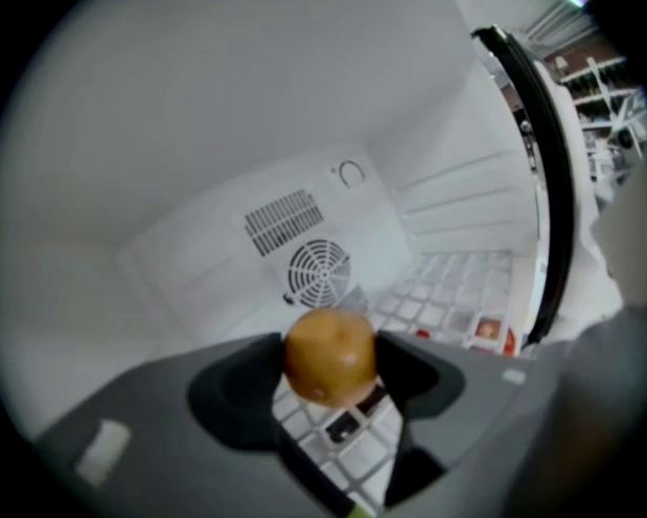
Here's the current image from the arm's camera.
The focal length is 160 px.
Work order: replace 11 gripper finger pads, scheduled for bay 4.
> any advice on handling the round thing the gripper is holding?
Grip it gently with just enough force to keep it from slipping, since squeezing hard could bruise or crush it.
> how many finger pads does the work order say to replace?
It says to replace 11 finger pads.
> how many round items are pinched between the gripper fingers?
There is one round item between the fingers.
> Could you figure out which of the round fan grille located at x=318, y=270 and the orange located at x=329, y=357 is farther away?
The round fan grille.
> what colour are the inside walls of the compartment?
The inside walls are white.
